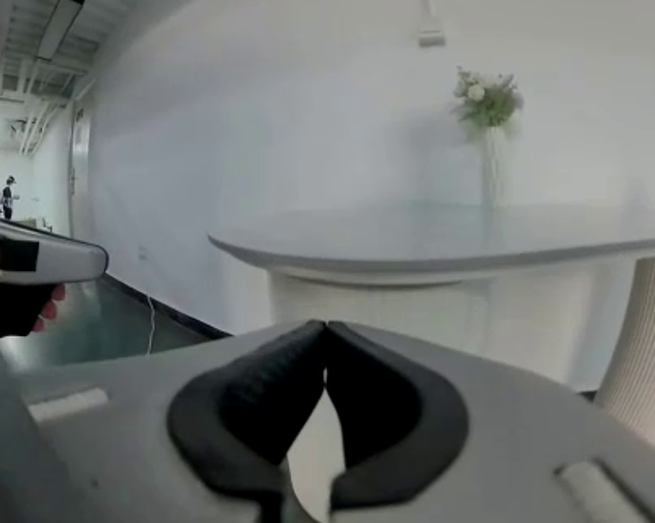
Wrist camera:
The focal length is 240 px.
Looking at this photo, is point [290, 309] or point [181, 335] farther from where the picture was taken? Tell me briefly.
Of point [290, 309] and point [181, 335], the more remote from the camera is point [181, 335].
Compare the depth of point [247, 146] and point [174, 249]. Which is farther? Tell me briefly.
From the camera's viewpoint, the farther of point [247, 146] and point [174, 249] is point [174, 249].
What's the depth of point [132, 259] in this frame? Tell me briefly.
The estimated depth of point [132, 259] from the camera is 156.4 cm.
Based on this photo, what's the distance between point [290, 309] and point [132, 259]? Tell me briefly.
A string stretched from point [290, 309] to point [132, 259] would measure 185.8 cm.
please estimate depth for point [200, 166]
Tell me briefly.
From the lens, point [200, 166] is about 105.5 cm away.
